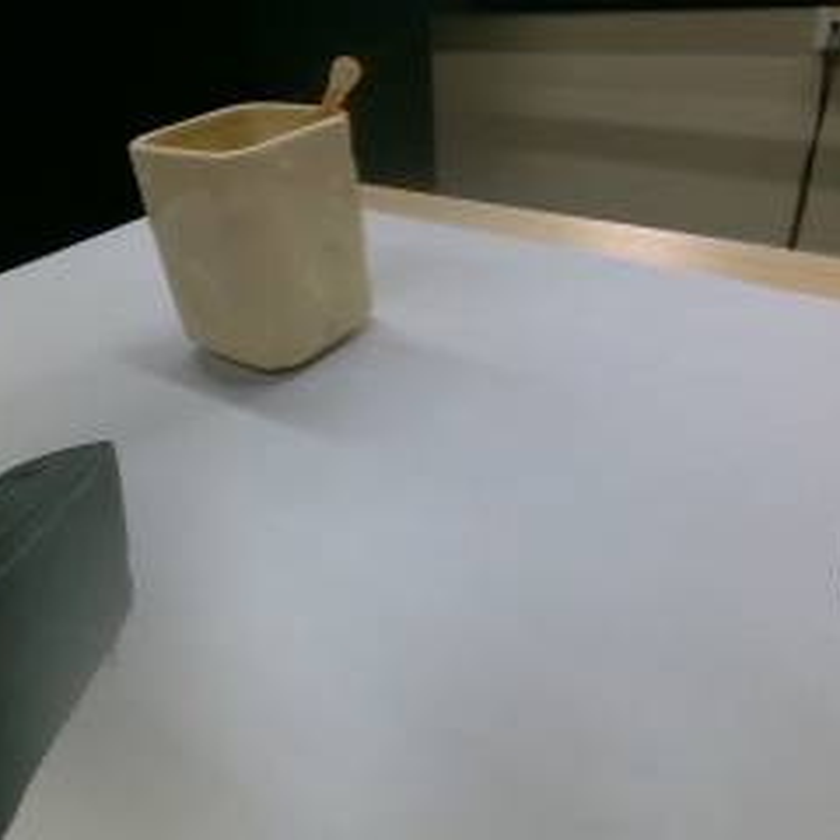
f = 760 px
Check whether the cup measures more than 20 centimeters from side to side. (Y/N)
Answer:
N.
